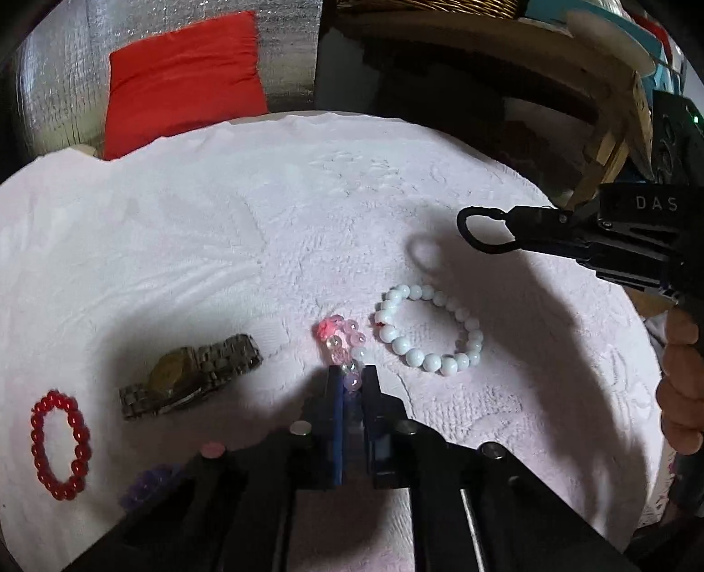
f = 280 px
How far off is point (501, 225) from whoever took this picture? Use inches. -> Its depth is about 9.4in.
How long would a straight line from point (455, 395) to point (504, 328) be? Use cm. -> It's about 6.4cm.
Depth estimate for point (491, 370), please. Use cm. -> It's 14.0cm away.
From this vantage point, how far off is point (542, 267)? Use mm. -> It's roughly 208mm from the lens.
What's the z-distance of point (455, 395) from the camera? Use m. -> Its depth is about 0.127m.
